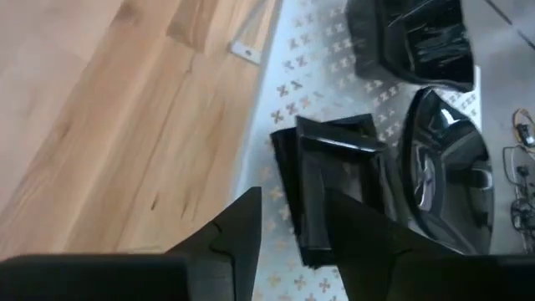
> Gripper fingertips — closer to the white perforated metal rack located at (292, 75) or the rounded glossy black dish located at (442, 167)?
The white perforated metal rack.
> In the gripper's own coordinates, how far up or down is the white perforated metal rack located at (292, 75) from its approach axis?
4.2 cm up.
